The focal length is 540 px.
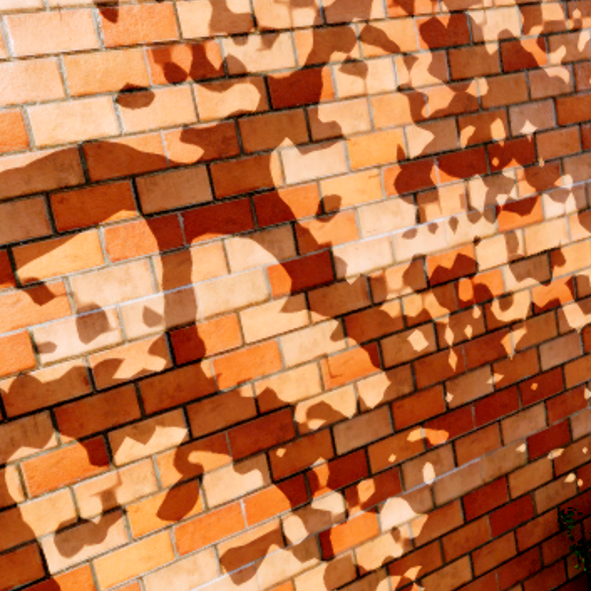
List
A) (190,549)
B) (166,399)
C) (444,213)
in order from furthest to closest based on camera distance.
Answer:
(444,213) → (190,549) → (166,399)

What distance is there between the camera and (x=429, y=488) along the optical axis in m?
2.24

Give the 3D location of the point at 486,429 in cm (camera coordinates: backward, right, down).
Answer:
(-232, 77, 53)

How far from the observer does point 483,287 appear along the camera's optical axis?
7.24ft

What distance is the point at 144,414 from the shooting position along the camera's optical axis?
171 cm

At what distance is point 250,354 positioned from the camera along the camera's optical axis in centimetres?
183

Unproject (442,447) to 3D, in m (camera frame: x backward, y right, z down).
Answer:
(-2.24, 0.57, 0.59)

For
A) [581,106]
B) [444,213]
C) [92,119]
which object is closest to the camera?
[92,119]

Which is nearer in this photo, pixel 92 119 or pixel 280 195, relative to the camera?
pixel 92 119

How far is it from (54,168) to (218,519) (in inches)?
49.7

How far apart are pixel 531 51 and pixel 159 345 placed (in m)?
1.84

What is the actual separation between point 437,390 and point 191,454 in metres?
0.99

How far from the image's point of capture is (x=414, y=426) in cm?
217

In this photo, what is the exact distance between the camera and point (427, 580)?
2310 millimetres

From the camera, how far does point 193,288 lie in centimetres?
171

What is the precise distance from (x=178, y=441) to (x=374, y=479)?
0.79m

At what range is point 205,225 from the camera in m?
1.69

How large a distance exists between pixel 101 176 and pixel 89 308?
0.40m

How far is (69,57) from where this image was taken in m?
1.45

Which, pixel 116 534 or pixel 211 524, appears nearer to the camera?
pixel 116 534

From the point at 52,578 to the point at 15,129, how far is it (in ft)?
4.41

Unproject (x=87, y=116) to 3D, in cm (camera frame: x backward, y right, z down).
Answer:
(-149, -62, -53)

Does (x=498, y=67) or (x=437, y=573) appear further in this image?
(x=437, y=573)
